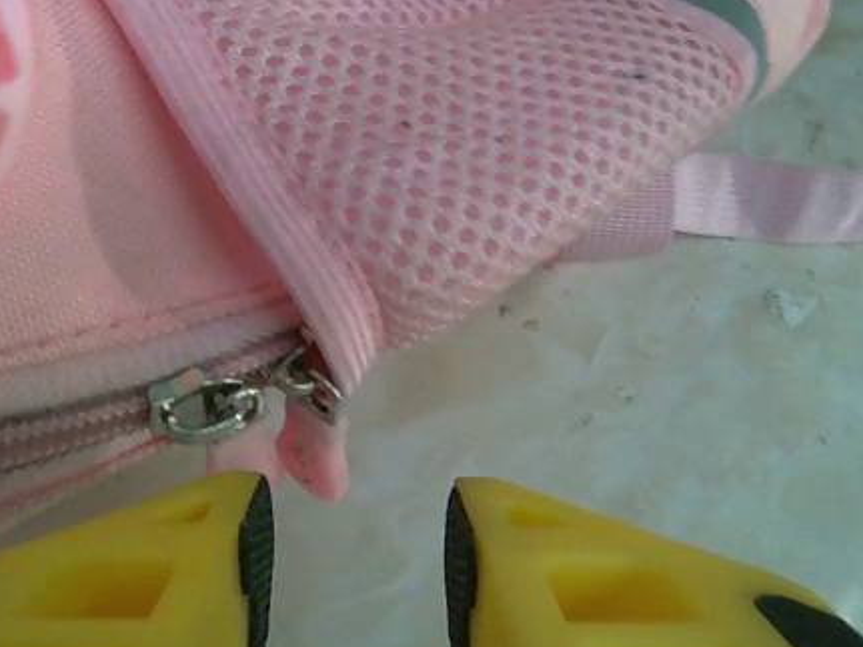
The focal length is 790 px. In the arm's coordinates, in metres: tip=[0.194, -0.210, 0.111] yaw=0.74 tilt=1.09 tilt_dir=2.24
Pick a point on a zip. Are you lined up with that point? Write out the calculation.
Zip: at (213, 401)
Spot straight below the gripper: (319, 641)
Gap right in the picture ≈ -0.020 m
Gap up in the picture ≈ 0.015 m
Picture right, in the arm's axes = (cos(yaw), sin(yaw)) = (cos(0.74), sin(0.74)) = (0.738, 0.674)
Picture up, in the arm's axes = (-sin(yaw), cos(yaw)) = (-0.674, 0.738)
Move = gap right · picture right + gap up · picture up = -0.020 · (0.738, 0.674) + 0.015 · (-0.674, 0.738) = (-0.025, -0.002) m
Goal = tip + move = (0.194, -0.210) + (-0.025, -0.002) = (0.169, -0.212) m
Distance to move = √((-0.025)² + (-0.002)²) = 0.025 m
Lined up (within 0.02 m)? 0.025 ≥ 0.02, so no
